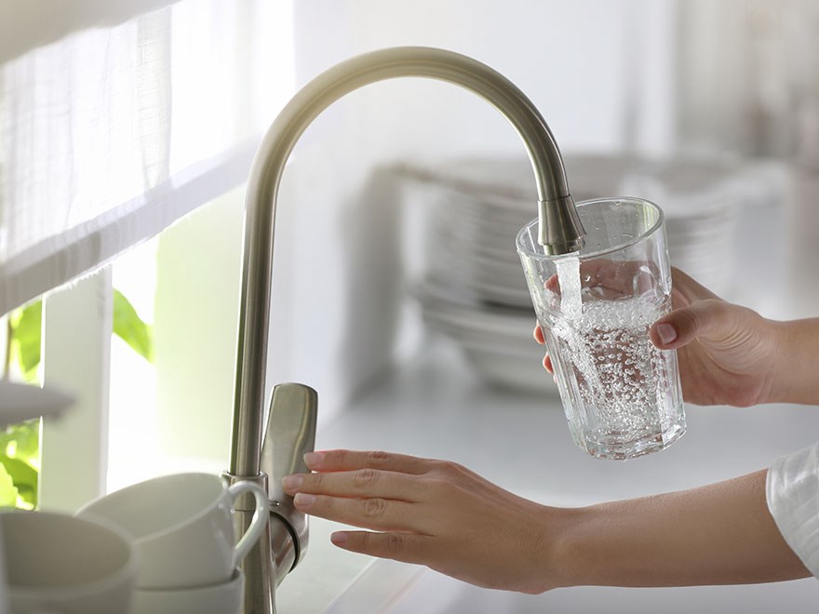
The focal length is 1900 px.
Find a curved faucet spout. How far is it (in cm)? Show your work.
Pixel: (275, 163)
Edges: (230, 468), (498, 73)
Span in pixels = sqrt((498 - 230)^2 + (468 - 73)^2) = 477 px
Actual span ≈ 25.2 cm
Depth = focal length * actual span / span in pixels = 1900 * 25.2 / 477 = 100.4 cm
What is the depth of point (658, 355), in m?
1.087
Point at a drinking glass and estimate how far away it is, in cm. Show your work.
Pixel: (610, 327)
Edges: (591, 201), (628, 458)
Span in pixels = sqrt((628 - 591)^2 + (458 - 201)^2) = 260 px
Actual span ≈ 14.8 cm
Depth = focal length * actual span / span in pixels = 1900 * 14.8 / 260 = 108.2 cm
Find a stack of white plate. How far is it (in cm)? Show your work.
Pixel: (506, 203)
Edges: (417, 286), (755, 186)
Span in pixels = sqrt((755 - 417)^2 + (286 - 186)^2) = 352 px
Actual span ≈ 30.3 cm
Depth = focal length * actual span / span in pixels = 1900 * 30.3 / 352 = 163.6 cm
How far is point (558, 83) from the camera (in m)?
2.148
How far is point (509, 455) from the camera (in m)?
1.509
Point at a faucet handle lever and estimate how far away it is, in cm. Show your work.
Pixel: (288, 461)
Edges: (277, 582), (292, 383)
Span in pixels = sqrt((292 - 277)^2 + (582 - 383)^2) = 200 px
Actual span ≈ 11.6 cm
Depth = focal length * actual span / span in pixels = 1900 * 11.6 / 200 = 110.2 cm
